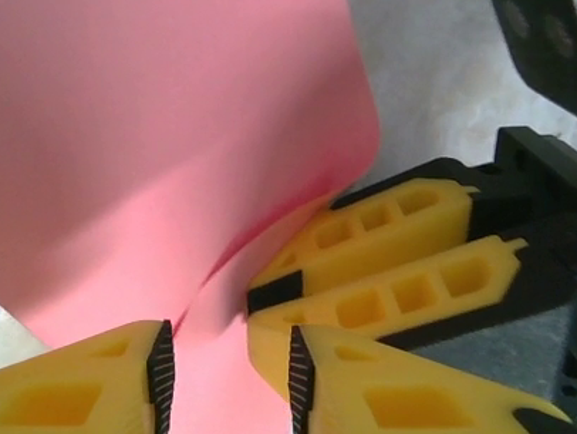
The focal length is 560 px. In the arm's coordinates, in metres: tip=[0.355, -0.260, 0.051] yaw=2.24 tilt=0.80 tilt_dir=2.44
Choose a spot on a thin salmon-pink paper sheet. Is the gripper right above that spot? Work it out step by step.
Thin salmon-pink paper sheet: pixel (68, 37)
Spot straight below the gripper: (116, 274)
Gap right in the picture ~ -0.008 m
Gap up in the picture ~ 0.050 m
Picture right, in the arm's axes = (cos(yaw), sin(yaw)) = (cos(2.24), sin(2.24)) = (-0.620, 0.784)
Picture up, in the arm's axes = (-sin(yaw), cos(yaw)) = (-0.784, -0.620)
Move = gap right * picture right + gap up * picture up = -0.008 * (-0.620, 0.784) + 0.050 * (-0.784, -0.620) = (-0.034, -0.037) m
Target = tip + move = (0.355, -0.260) + (-0.034, -0.037) = (0.321, -0.297) m
Length of the move = sqrt((-0.034)**2 + (-0.037)**2) = 0.050 m
Lined up (within 0.02 m)? 0.050 >= 0.02, so no
